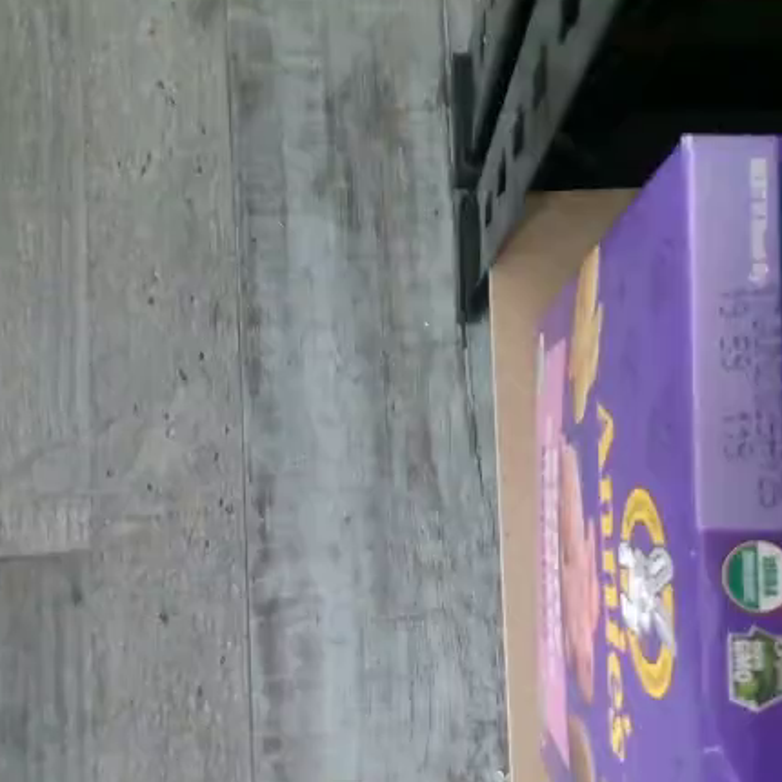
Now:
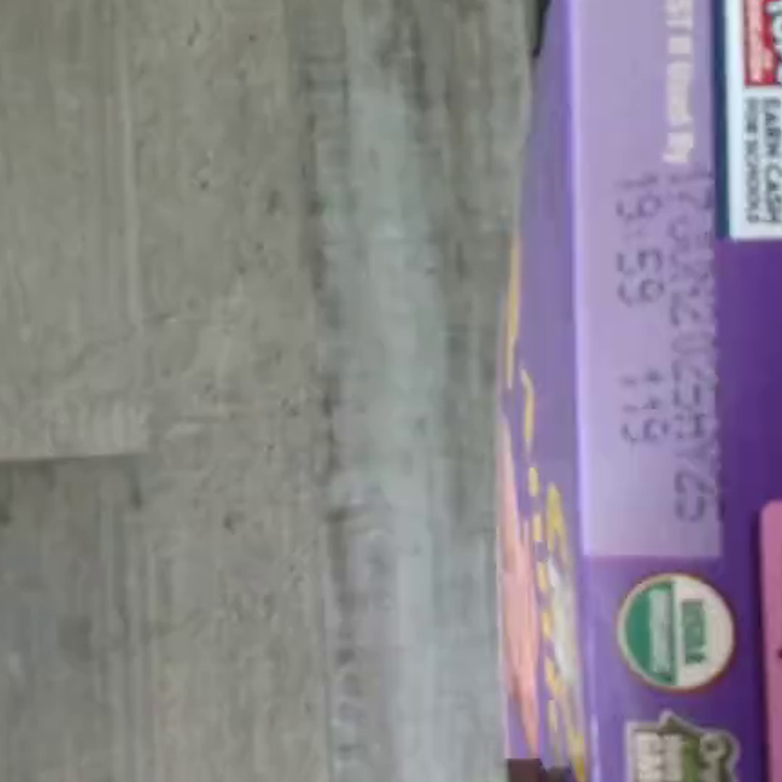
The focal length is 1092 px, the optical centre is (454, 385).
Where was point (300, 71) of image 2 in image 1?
[243, 199]
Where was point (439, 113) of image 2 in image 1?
[368, 236]
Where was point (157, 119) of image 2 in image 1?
[108, 240]
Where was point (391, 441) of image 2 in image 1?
[321, 537]
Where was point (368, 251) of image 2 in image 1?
[302, 361]
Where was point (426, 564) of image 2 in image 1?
[352, 655]
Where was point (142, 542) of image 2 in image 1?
[81, 636]
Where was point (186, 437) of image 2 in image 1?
[126, 534]
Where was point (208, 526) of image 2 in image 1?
[144, 620]
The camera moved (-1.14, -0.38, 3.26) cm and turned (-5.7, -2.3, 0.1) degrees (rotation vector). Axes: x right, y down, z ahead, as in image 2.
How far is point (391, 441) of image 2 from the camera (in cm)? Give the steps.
Match in image 1: (321, 537)
Lens distortion: small
With the camera's turn undone = (321, 537) rotated by (5.7, 2.3, -0.1) degrees = (366, 427)
Parallax in x = 366 - 391 = -25 px
Pixels from centre = 366 - 454 = -88 px
Depth = (focal length * move right - pixels from centre * move ahead) / parallax = (1092 * (-1.14) - (-88) * 3.26) / (-25) = (-1244.88 - (-286.88)) / (-25) = -958 / (-25) = 38.3 cm
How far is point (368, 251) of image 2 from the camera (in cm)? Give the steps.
Match in image 1: (302, 361)
Lens distortion: small
With the camera's turn undone = (302, 361) rotated by (5.7, 2.3, -0.1) degrees = (345, 252)
Parallax in x = 345 - 368 = -23 px
Pixels from centre = 345 - 454 = -109 px
Depth = (focal length * move right - pixels from centre * move ahead) / parallax = (1092 * (-1.14) - (-109) * 3.26) / (-23) = (-1244.88 - (-355.34)) / (-23) = -889.54 / (-23) = 38.7 cm
